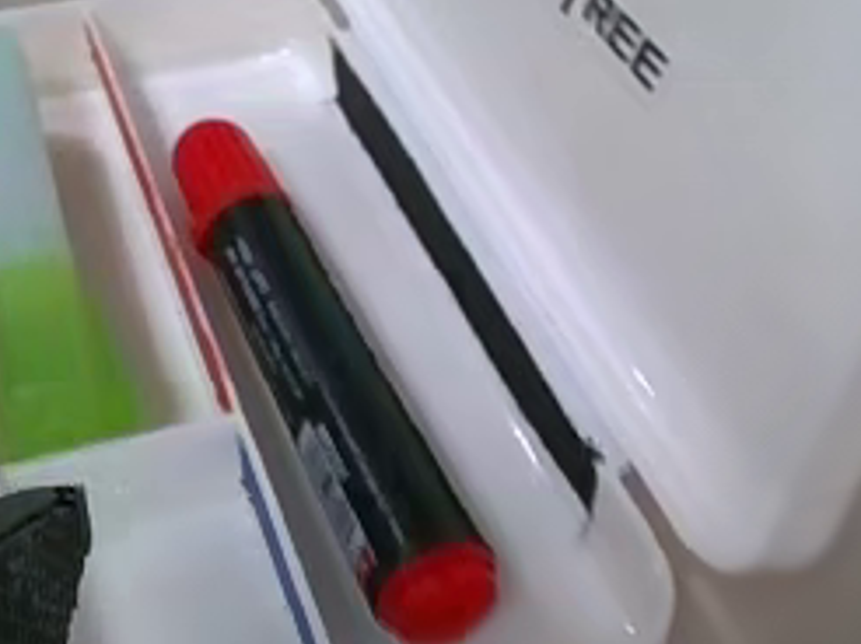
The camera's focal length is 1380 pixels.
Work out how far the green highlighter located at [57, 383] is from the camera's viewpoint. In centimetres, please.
18.7 centimetres, roughly.
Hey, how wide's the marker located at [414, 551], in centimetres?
I'd say 1.5 centimetres.
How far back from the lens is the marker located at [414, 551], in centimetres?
It's about 17.0 centimetres away.
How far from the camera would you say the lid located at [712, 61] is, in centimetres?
It's about 16.3 centimetres away.
